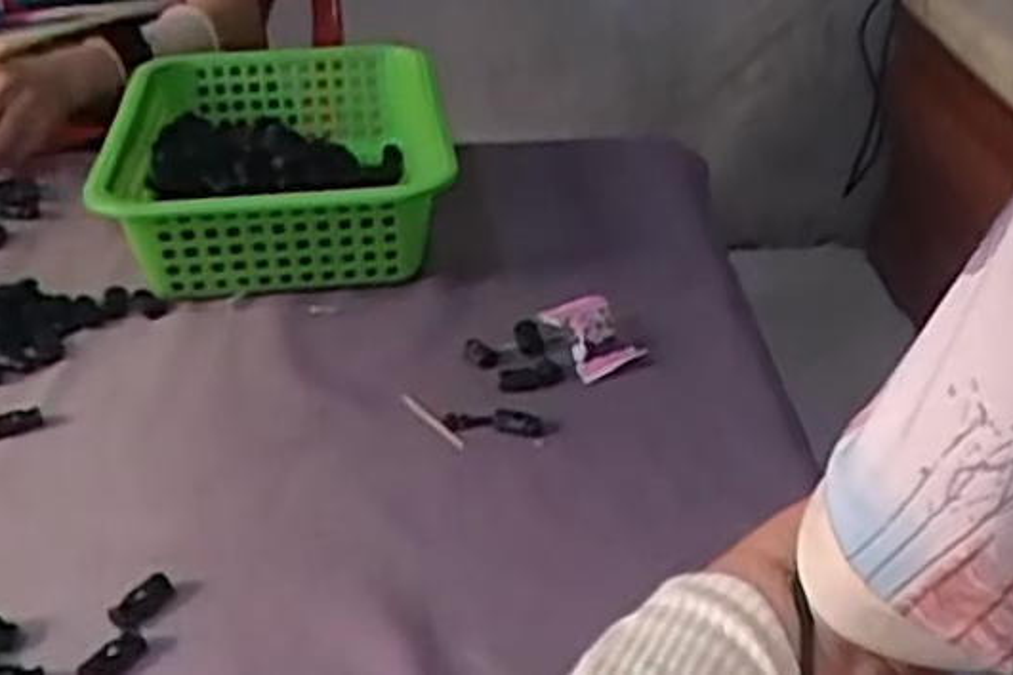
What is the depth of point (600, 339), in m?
0.71
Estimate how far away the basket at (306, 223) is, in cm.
85.0
